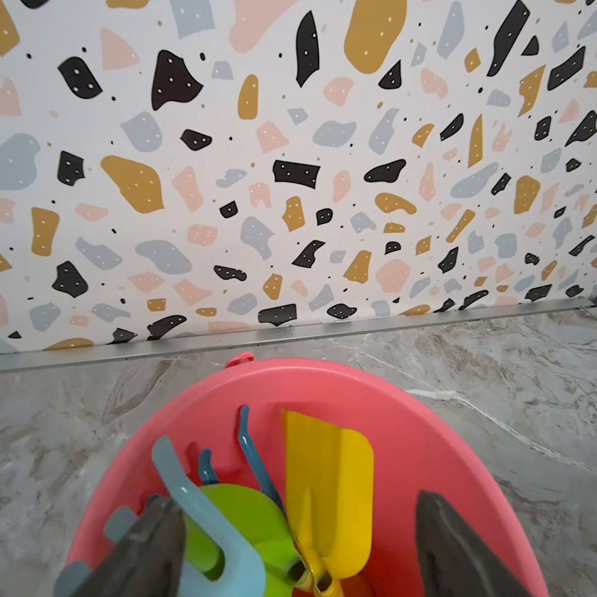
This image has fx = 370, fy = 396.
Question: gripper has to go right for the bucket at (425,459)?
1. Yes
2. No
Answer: 1

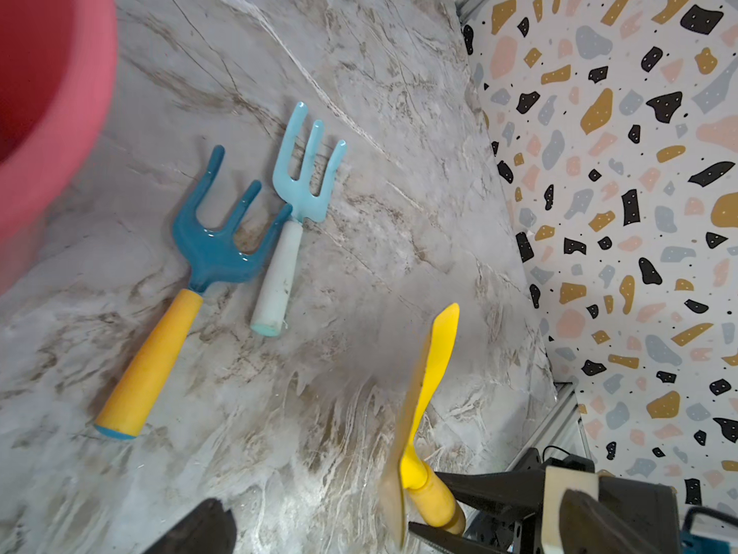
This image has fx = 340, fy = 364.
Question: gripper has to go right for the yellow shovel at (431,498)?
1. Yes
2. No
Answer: 1

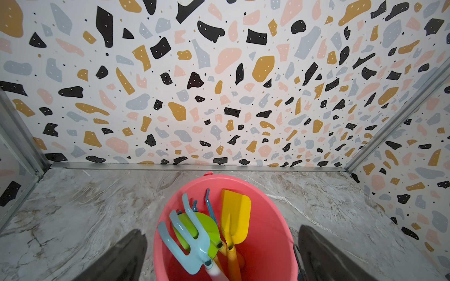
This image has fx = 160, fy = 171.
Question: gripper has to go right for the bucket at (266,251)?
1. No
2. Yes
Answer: 2

